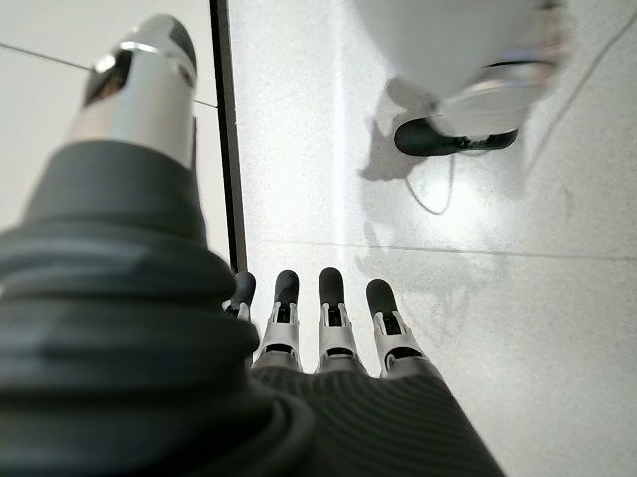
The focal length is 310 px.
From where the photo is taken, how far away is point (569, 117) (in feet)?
1.510

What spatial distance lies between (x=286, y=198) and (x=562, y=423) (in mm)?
593

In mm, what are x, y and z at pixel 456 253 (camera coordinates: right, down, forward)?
(267, 56, 533)

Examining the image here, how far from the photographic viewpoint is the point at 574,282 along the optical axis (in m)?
0.492

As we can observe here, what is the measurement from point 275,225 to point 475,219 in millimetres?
356

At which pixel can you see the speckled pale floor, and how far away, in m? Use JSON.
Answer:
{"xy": [497, 328], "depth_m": 0.526}

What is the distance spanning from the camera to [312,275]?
62.1cm

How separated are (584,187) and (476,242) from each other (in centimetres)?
16.0

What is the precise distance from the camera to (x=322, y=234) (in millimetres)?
606

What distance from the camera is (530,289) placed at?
50.8 centimetres

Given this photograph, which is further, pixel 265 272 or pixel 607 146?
pixel 265 272

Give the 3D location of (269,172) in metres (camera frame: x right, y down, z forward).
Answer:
(-0.058, -0.098, 0.626)

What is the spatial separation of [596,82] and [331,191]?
40.4 centimetres

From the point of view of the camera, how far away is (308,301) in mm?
630

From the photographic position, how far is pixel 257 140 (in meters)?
0.626

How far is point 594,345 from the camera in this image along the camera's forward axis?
0.496 m
